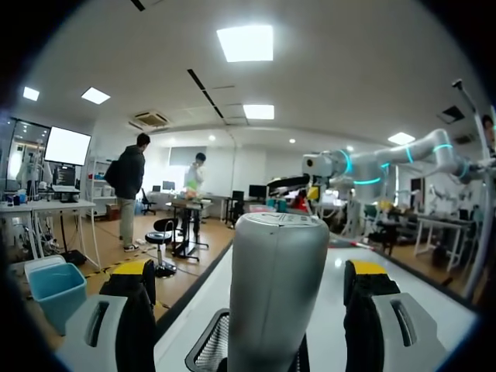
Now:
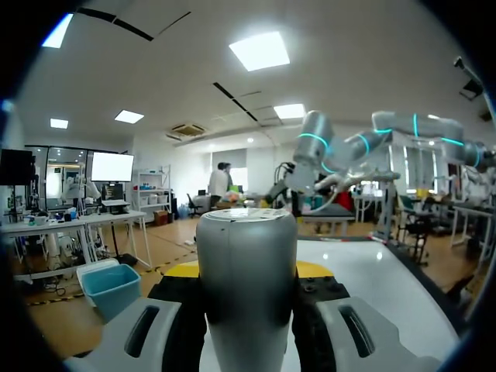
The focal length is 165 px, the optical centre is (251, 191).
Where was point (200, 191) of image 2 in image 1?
[154, 187]
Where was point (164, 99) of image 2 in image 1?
[134, 81]
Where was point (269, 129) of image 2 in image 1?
[233, 128]
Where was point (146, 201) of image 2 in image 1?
[99, 193]
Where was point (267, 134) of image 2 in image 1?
[231, 133]
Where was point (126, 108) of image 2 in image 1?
[95, 86]
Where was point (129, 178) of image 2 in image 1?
[82, 162]
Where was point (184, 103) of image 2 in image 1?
[153, 88]
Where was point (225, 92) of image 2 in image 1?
[197, 82]
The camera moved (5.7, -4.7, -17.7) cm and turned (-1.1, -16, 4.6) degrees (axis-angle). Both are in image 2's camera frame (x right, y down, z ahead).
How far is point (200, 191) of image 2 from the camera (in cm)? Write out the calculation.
Match in image 1: (154, 187)
Lens distortion: too large to triangulate
Depth ≈ 571.0 cm
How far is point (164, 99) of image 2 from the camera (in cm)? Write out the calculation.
Match in image 1: (134, 81)
Lens distortion: too large to triangulate
Depth ≈ 230.3 cm
